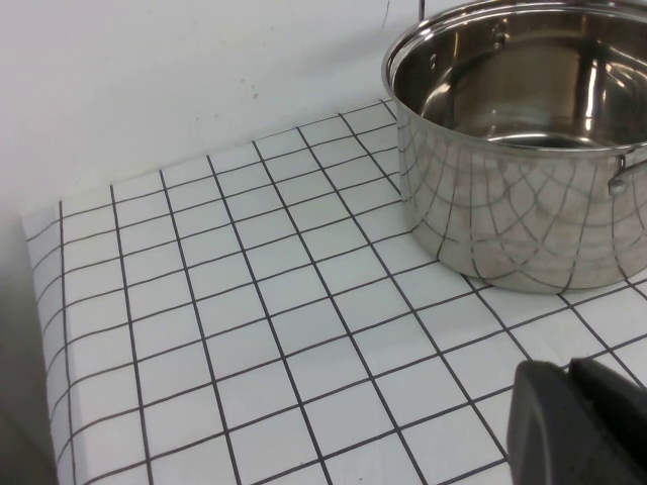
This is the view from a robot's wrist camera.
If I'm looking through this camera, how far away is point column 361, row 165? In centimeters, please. 56.1
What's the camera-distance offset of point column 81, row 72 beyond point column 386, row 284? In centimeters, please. 7.1
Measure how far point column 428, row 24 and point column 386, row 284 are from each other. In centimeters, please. 21.1
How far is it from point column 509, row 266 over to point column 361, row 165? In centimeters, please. 19.9
